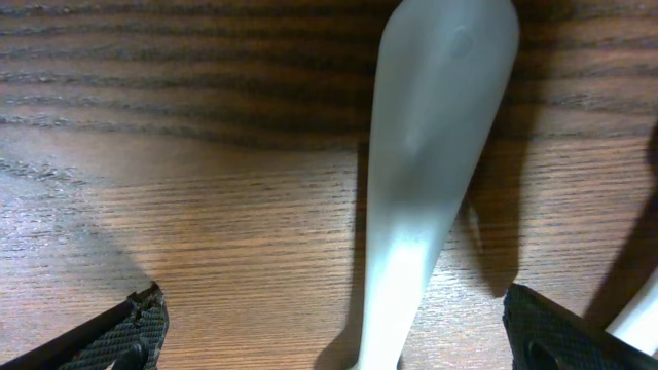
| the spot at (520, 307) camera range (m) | 0.086 |
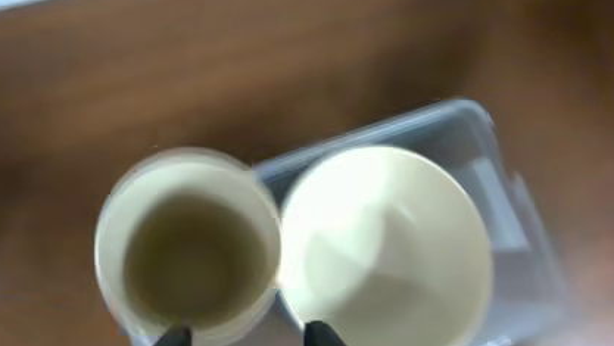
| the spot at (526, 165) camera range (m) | 0.529 |
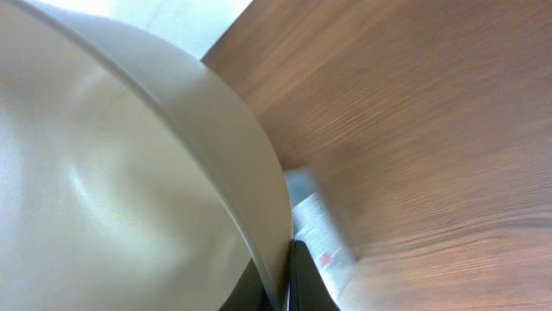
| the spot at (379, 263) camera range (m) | 0.377 |
